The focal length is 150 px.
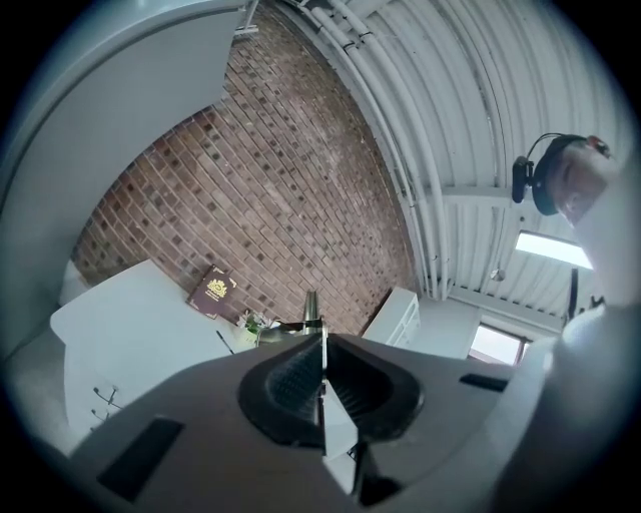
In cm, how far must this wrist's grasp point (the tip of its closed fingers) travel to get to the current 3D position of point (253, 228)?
77.7

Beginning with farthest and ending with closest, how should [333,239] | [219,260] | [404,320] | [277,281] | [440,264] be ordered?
[440,264], [404,320], [333,239], [277,281], [219,260]

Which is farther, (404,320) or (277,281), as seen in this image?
(404,320)

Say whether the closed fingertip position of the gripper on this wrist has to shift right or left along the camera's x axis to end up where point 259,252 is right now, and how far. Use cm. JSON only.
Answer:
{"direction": "left", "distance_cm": 35.5}

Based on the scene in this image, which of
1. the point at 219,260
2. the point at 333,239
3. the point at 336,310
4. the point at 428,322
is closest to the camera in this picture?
the point at 219,260

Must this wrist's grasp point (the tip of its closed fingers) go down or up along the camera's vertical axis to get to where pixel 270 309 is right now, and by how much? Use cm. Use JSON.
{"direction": "down", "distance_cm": 28.0}

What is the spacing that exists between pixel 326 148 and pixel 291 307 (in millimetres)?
1104

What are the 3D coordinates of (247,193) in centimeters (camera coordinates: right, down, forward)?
(-38.8, -32.7, 70.6)

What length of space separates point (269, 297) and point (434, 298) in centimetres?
265.7

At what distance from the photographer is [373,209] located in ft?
4.13

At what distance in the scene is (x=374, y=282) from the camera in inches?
57.47

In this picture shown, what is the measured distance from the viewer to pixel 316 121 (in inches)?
32.03

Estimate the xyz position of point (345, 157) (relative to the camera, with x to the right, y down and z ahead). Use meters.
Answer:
(0.169, -0.732, 0.994)

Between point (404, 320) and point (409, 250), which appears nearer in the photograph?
point (404, 320)

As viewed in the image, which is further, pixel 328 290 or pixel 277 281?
pixel 328 290

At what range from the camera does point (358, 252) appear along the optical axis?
1245 millimetres

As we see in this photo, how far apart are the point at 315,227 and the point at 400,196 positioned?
1.13 m

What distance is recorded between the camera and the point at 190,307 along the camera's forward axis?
0.53 metres

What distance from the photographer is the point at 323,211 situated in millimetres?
983

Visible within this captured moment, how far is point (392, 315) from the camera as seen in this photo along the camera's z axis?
142.2cm

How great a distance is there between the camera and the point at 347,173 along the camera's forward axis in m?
1.03

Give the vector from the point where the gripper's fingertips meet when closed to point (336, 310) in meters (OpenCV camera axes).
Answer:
(0.108, 0.402, 1.120)

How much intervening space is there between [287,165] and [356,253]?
0.83 metres

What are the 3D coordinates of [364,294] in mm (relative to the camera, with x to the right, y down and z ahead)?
(405, 366, 1406)

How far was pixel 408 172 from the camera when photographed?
3.924 feet

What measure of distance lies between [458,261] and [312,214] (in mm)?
2282

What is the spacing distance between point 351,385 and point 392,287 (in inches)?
73.22
